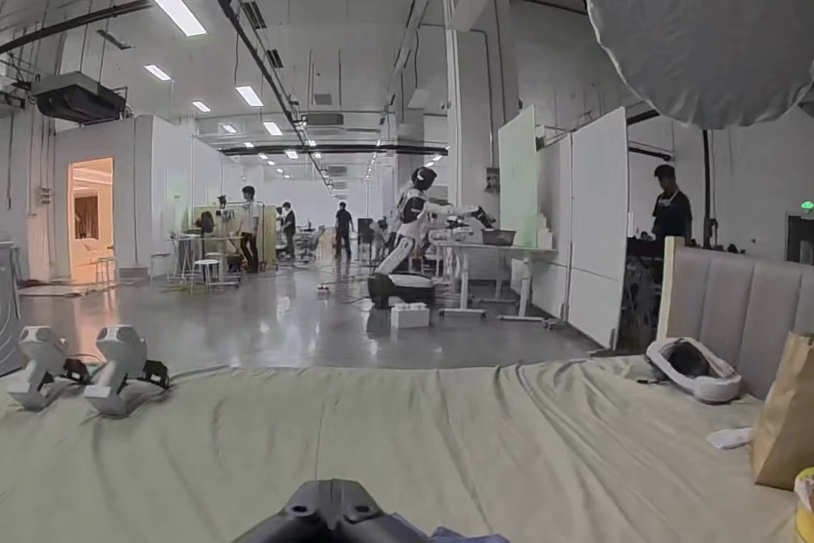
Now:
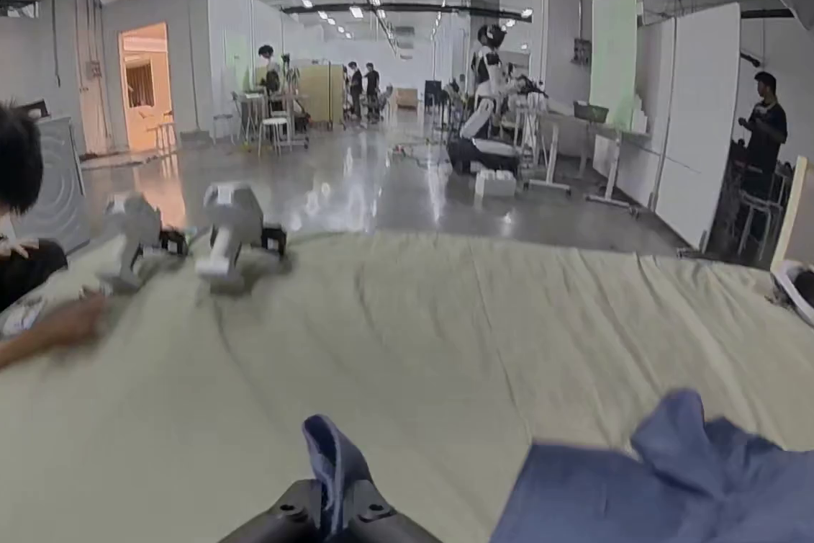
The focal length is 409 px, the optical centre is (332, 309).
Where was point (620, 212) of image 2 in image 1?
[534, 327]
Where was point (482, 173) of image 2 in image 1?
[397, 307]
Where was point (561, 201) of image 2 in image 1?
[476, 324]
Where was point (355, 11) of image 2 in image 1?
[290, 153]
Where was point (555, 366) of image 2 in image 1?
[366, 471]
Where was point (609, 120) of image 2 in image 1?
[516, 241]
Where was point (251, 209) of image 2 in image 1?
[134, 346]
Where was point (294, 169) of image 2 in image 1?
[226, 308]
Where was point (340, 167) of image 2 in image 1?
[273, 307]
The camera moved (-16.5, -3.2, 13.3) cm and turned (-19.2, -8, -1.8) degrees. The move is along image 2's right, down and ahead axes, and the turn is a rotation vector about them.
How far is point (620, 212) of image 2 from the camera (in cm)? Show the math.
Same point in image 1: (534, 327)
Lens distortion: too large to triangulate
Depth ≈ 296.2 cm
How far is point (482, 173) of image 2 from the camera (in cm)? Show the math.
Same point in image 1: (397, 307)
Lens distortion: too large to triangulate
Depth ≈ 312.7 cm
